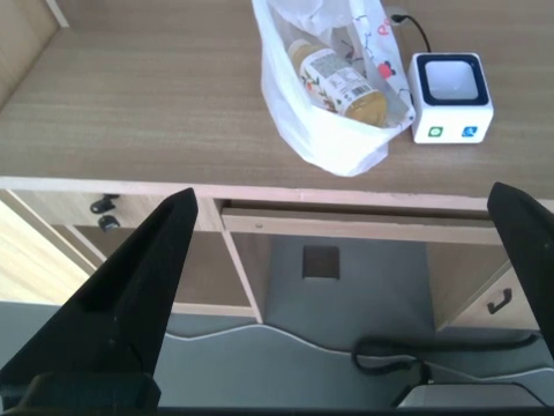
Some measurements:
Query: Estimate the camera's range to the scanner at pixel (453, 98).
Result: approx. 0.471 m
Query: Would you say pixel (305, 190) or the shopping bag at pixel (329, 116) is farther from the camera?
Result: pixel (305, 190)
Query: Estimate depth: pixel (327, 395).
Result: approx. 0.994 m
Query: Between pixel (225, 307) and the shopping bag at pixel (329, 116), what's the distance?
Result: approx. 0.753 m
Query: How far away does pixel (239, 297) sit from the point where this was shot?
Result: approx. 1.022 m
